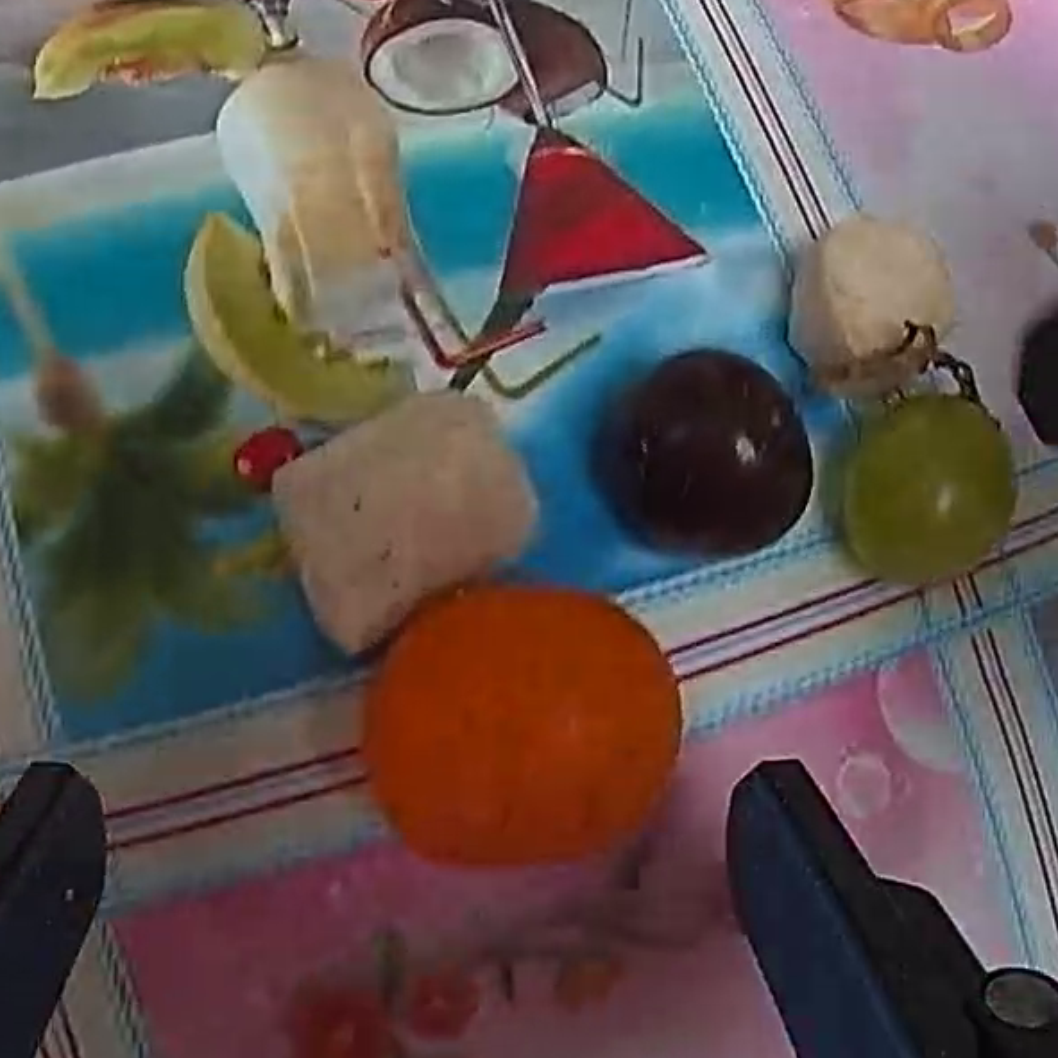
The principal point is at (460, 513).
With axes x forward, y left, z up, give the vector in mm that goes from the camera to the green grape.

(141, -72, 2)

camera frame is x forward, y left, z up. where is the beige chunk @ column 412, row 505, in mm?

(123, 0, -2)

